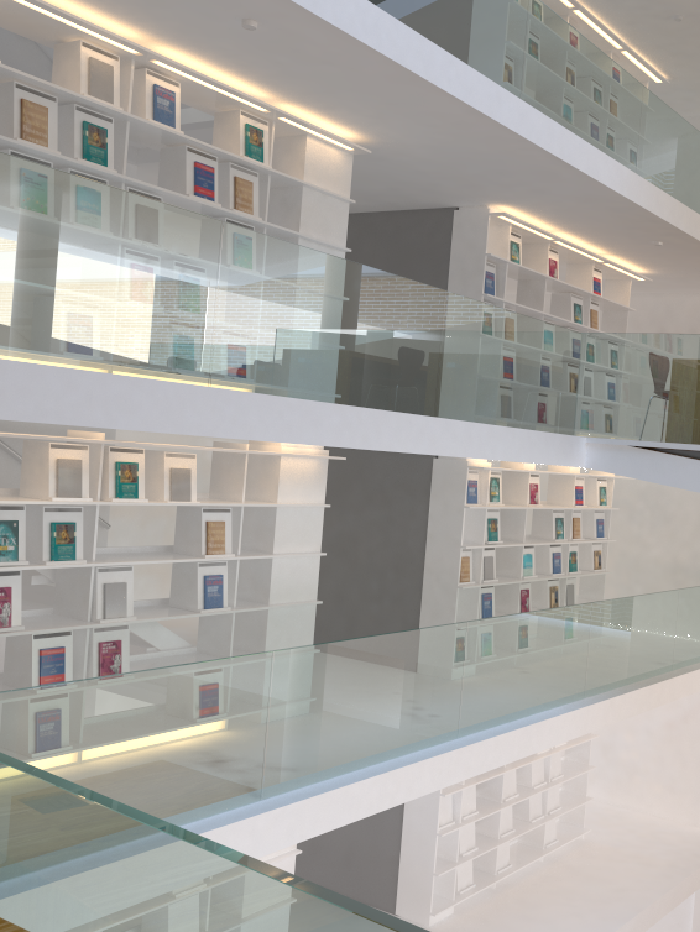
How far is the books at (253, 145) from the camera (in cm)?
662.9
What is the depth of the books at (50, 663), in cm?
570.9
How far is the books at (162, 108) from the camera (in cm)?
603.3
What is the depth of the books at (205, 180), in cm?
632.3
